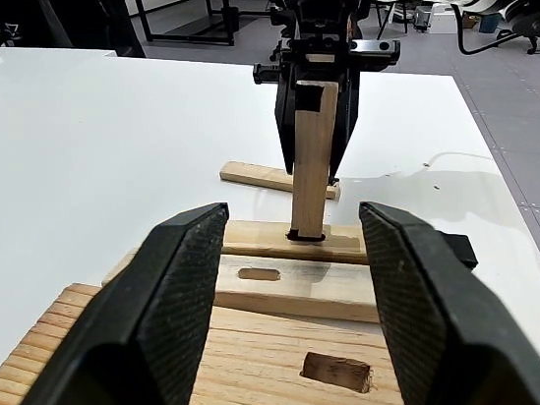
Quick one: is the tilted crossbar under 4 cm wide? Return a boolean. True
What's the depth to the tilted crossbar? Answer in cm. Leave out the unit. 20.0
